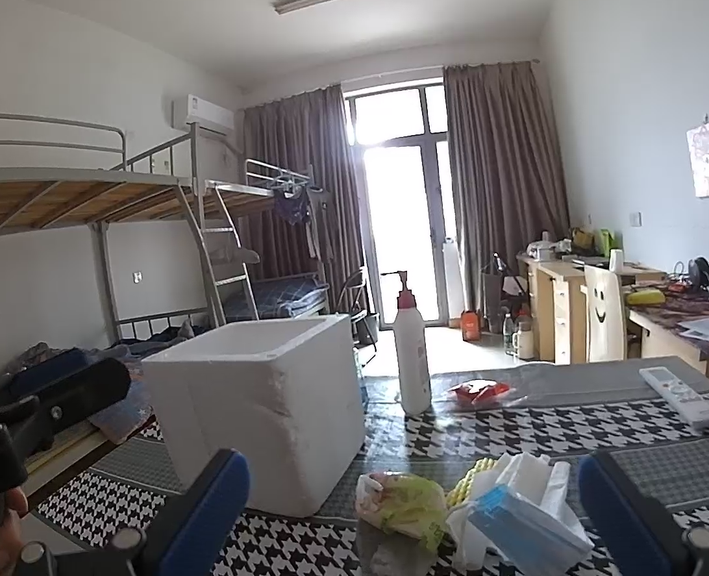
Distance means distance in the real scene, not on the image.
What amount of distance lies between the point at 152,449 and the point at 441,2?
3.829 meters

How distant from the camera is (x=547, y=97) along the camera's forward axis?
3.412 m

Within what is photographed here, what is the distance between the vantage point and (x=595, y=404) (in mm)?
449

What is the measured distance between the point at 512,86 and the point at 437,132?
94.8cm

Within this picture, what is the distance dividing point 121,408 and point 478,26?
420.0 cm

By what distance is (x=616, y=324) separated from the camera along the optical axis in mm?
1015

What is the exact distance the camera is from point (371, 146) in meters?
4.142

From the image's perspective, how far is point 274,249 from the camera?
4.382 m

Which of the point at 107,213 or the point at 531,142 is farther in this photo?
the point at 531,142

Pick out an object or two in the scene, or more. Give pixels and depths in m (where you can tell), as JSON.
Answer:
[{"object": "open white foam box", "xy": [266, 410], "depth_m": 0.319}, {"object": "red packet", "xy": [477, 393], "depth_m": 0.512}, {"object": "yellow sponge", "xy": [471, 475]}, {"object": "pump bottle", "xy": [412, 351], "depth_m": 0.517}, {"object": "grey sock", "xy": [393, 559], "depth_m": 0.241}, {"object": "blue face mask", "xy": [526, 530], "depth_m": 0.197}]

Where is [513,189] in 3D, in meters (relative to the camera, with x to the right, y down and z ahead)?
(1.524, -1.011, 3.633)

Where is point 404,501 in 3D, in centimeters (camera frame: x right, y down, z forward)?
(3.5, 16.3, 27.3)

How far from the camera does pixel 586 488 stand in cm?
8.3

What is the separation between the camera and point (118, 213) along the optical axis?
2360 mm

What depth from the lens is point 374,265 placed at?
4.239m

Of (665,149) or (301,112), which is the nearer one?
(665,149)

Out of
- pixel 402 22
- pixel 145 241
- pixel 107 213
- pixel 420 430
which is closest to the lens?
pixel 420 430

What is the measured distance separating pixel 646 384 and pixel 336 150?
398.4 centimetres
